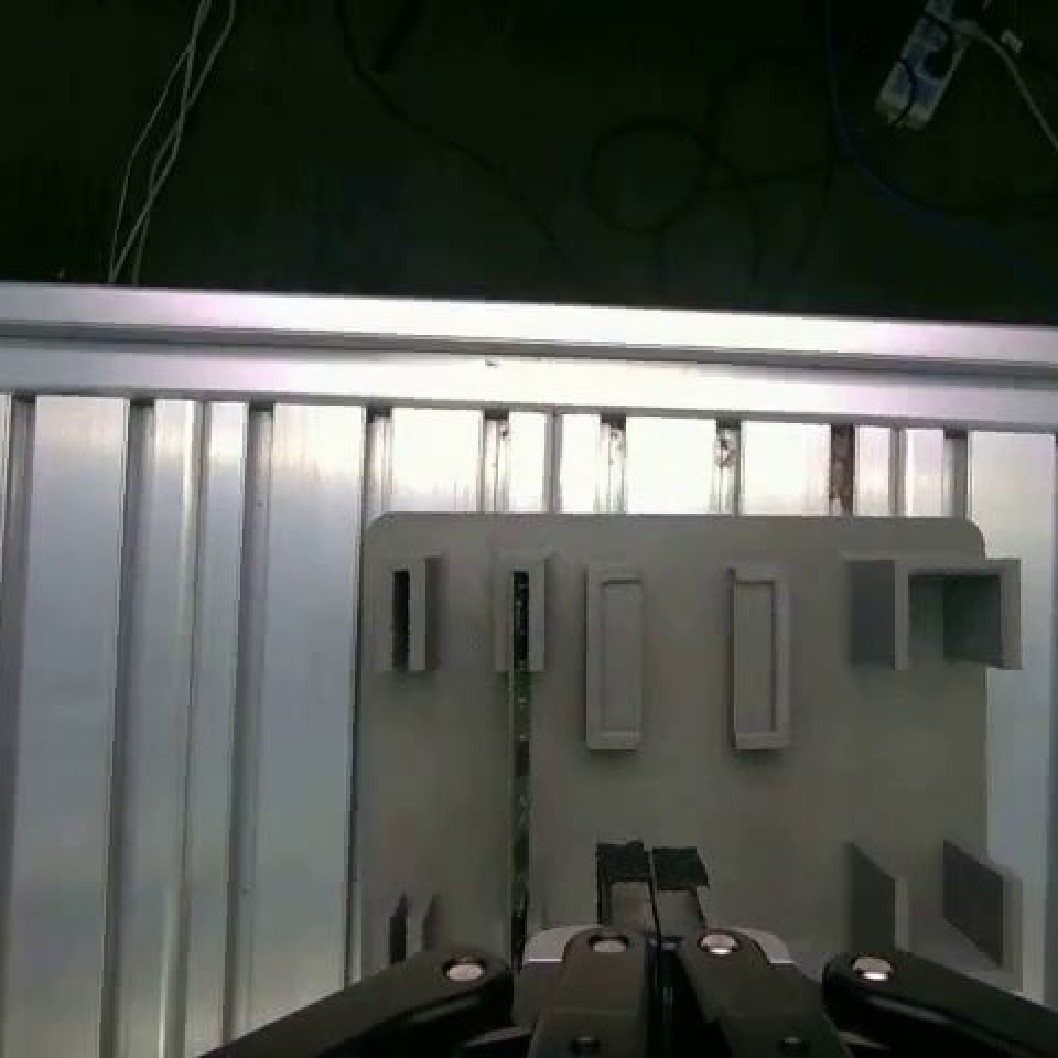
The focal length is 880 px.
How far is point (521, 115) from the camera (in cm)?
114.0
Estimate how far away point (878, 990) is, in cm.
10.8
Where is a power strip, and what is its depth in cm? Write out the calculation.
Pixel: (926, 65)
Edge pixels: (900, 51), (951, 76)
Apparent size = √((951 − 900)² + (76 − 51)²) = 57 px
Physical size ≈ 7.6 cm
Depth = focal length × physical size ÷ apparent size = 880 × 7.6 ÷ 57 = 117.3 cm
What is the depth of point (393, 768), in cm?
28.7
